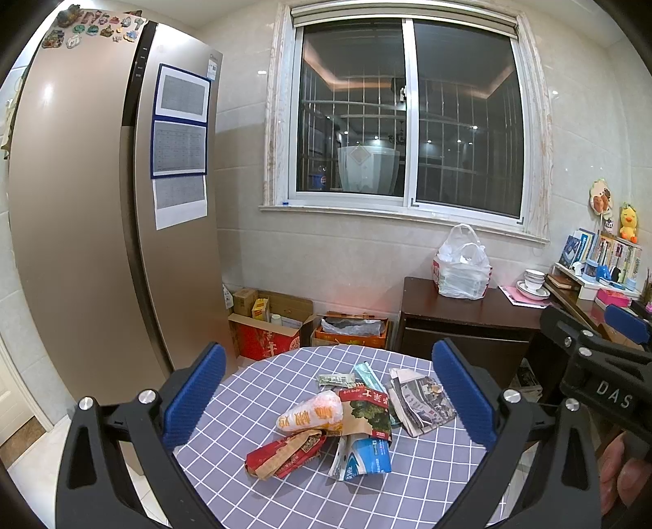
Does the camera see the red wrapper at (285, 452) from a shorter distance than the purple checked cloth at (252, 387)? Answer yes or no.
yes

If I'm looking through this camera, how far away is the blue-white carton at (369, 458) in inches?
Depth: 10.4 inches.

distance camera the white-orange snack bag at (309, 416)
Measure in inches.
It's about 11.9 inches away.

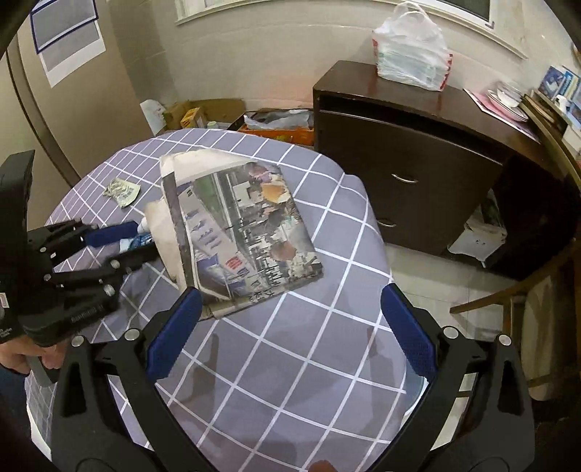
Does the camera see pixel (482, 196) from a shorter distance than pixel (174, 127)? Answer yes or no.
yes

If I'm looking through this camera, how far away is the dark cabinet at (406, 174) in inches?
Depth: 23.1 inches.

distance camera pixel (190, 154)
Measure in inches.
It's about 6.9 inches away.

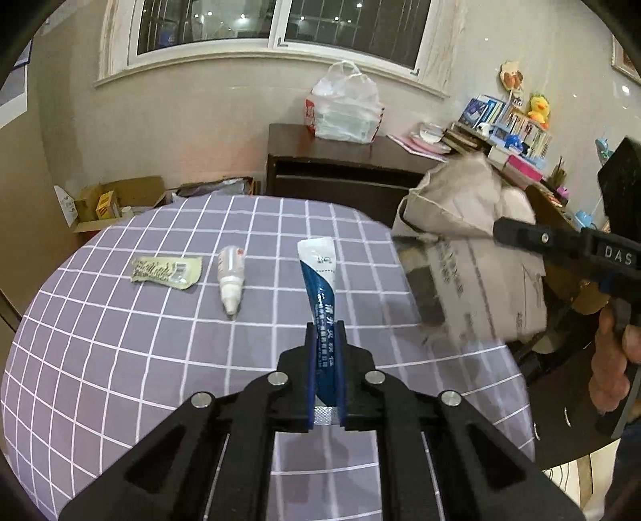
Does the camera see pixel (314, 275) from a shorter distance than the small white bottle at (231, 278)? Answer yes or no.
yes

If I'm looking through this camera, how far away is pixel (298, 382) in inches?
Depth: 3.1 inches.

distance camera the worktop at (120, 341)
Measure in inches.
It's about 5.8 inches away.

